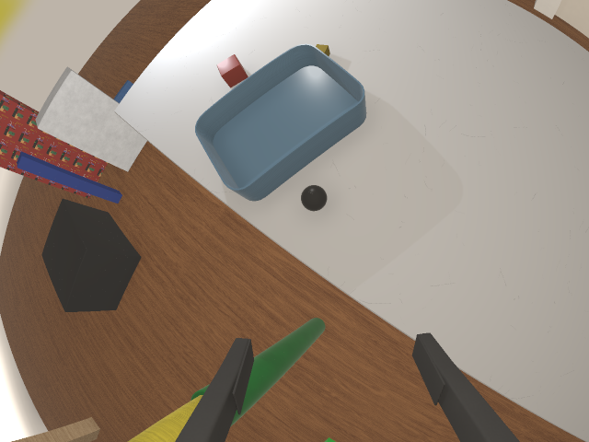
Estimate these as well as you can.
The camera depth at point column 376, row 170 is 0.41 m.
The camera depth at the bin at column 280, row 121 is 0.48 m.
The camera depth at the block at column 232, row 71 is 0.49 m.
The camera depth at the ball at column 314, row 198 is 0.39 m.
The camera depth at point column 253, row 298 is 1.40 m.
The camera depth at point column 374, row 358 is 1.17 m.
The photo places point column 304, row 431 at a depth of 1.18 m.
